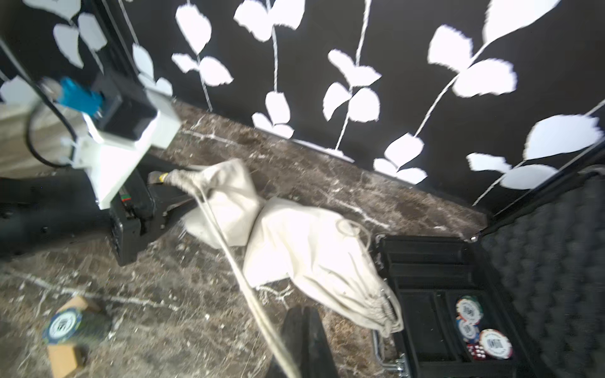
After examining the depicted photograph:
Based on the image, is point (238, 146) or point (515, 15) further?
point (238, 146)

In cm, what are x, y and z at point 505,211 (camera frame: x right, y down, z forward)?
(53.3, 4.1, 54.6)

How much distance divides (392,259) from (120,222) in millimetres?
429

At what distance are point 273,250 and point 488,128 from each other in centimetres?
50.4

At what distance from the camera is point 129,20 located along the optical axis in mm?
594

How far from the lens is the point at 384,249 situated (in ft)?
1.35

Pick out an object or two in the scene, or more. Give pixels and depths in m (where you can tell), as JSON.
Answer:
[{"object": "open black case", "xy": [425, 261], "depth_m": 0.430}, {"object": "drawstring", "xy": [229, 259]}, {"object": "wooden block", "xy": [62, 357], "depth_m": 0.295}]

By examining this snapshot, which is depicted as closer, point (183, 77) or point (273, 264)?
point (273, 264)

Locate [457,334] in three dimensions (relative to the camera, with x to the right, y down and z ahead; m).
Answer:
(0.268, 0.222, 0.359)

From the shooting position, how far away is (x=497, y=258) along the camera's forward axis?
0.41 metres

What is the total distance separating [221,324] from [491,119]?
2.075ft

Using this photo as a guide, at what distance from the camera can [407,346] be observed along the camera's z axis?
1.063ft

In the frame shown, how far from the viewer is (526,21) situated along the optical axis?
33.0 centimetres

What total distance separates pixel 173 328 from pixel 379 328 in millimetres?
315

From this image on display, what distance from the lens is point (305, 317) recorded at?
0.267 ft

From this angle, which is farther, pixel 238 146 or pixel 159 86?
pixel 159 86

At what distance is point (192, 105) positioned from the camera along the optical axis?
715 mm

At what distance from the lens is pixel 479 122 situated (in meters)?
0.45
